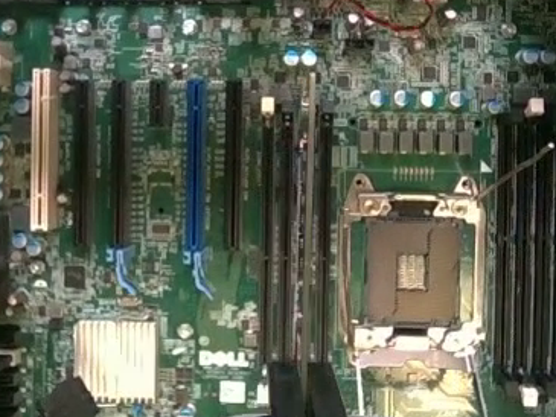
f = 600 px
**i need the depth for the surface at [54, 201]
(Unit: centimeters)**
Roughly 32.0 cm

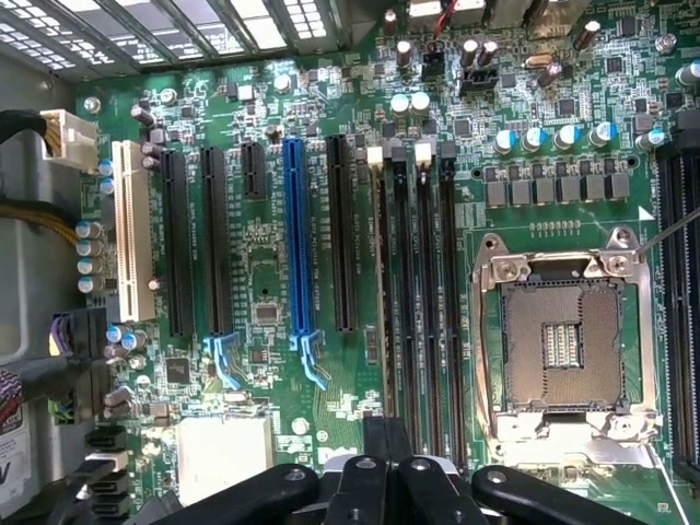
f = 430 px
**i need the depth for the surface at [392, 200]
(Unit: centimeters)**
Roughly 19.9 cm

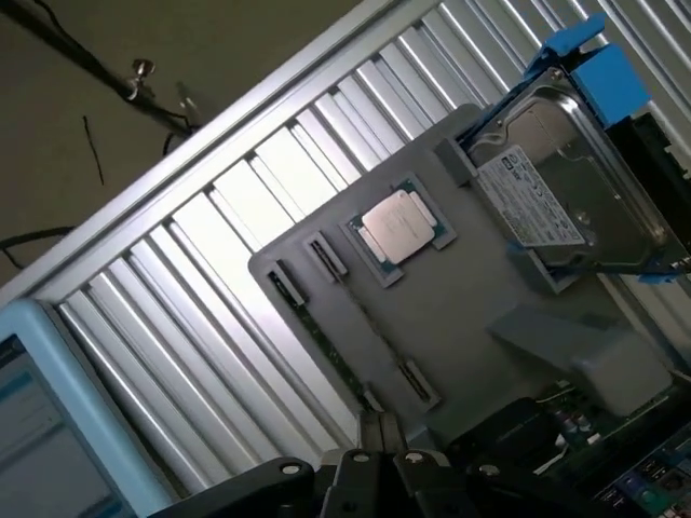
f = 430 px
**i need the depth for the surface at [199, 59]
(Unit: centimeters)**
Roughly 115.8 cm

